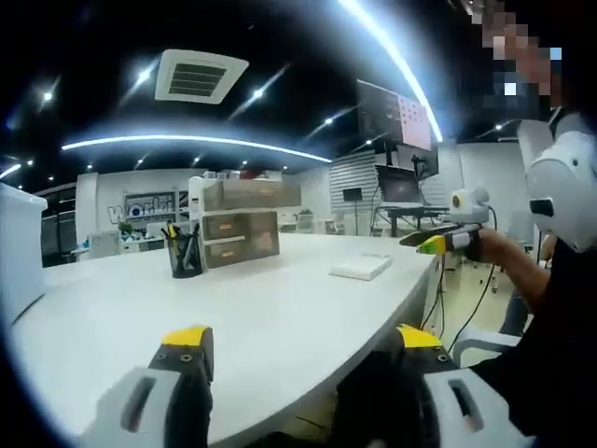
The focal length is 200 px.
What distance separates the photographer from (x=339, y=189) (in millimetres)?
5526

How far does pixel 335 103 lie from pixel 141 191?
16.159 feet

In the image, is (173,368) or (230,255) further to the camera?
(230,255)

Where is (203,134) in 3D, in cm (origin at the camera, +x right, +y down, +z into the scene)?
(-200.6, -205.9, 324.2)

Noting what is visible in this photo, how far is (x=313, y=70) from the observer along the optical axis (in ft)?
6.39

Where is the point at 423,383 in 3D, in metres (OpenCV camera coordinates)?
(0.046, 0.056, 0.048)

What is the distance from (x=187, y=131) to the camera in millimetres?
2933

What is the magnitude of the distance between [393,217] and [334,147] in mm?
4397

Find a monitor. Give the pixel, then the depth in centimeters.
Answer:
(394, 115), 86.1 centimeters

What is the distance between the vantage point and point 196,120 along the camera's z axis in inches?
106.10

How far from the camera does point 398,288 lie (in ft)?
0.91

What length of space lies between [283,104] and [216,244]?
321.2 cm

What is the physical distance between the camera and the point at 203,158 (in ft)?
14.65

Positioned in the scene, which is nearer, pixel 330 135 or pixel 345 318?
pixel 345 318

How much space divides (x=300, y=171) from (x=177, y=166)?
383.3 cm

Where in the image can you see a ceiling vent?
(201, 74)

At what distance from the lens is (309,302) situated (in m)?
0.27

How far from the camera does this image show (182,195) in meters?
4.47
